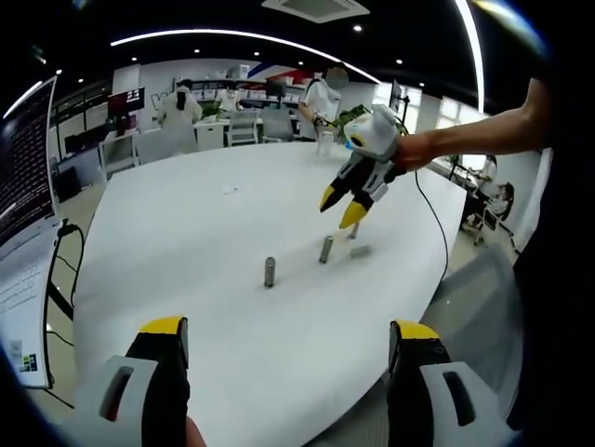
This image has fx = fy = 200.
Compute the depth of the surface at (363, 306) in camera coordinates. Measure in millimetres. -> About 291 mm
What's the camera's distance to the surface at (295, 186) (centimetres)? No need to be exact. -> About 65 cm
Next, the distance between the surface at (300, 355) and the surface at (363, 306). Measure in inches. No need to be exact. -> About 5 in
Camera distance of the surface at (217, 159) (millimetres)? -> About 849 mm
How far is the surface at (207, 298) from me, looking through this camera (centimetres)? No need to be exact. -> About 27 cm
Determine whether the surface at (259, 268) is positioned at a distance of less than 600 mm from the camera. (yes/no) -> Yes
